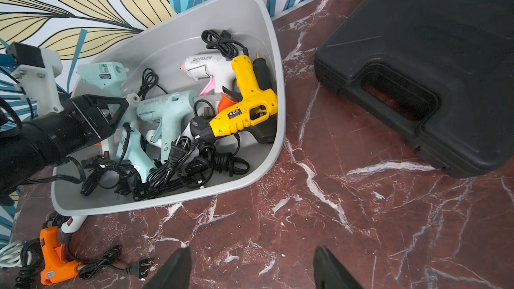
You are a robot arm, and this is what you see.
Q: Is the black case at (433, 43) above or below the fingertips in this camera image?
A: Above.
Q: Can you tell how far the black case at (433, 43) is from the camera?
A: Around 9.1 in.
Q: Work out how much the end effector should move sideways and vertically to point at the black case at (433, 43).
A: Right 8.5 in; up 3.4 in.
